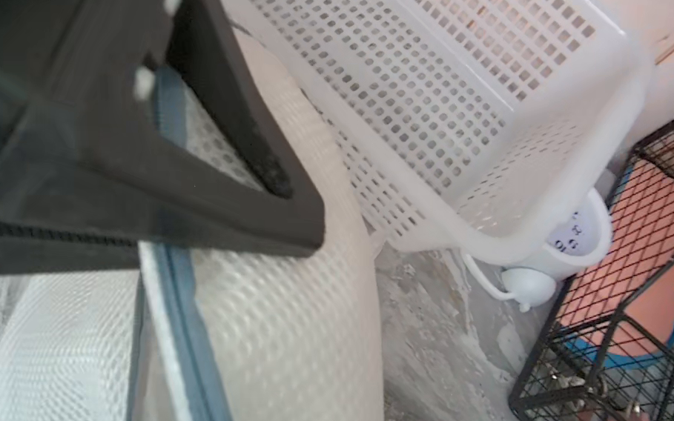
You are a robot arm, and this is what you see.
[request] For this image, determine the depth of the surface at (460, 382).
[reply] I'd estimate 13.9 in.
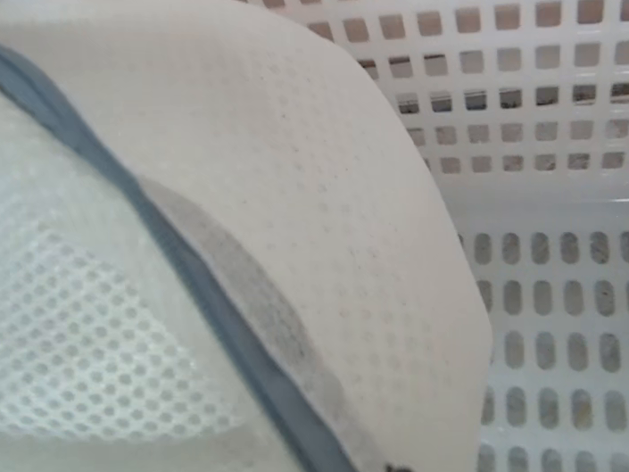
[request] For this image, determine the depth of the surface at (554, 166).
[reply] I'd estimate 7.7 in.
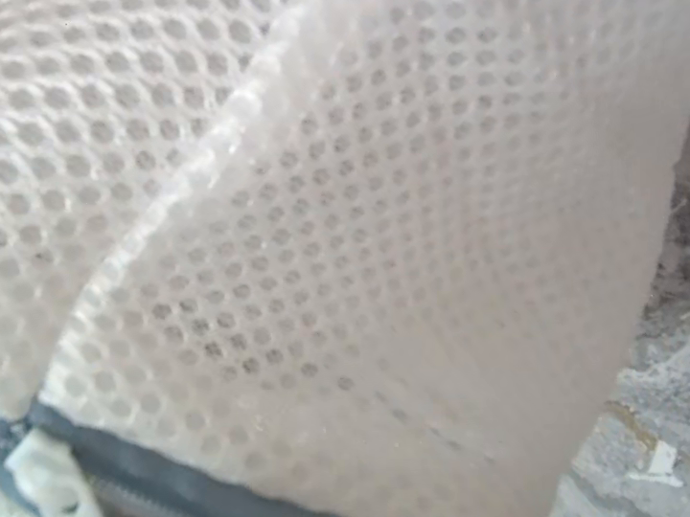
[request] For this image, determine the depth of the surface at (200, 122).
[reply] I'd estimate 2.8 in.
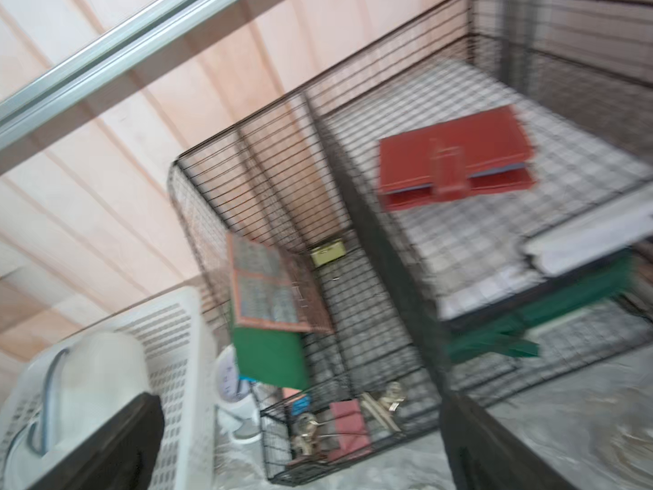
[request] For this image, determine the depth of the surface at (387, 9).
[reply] I'd estimate 13.4 in.
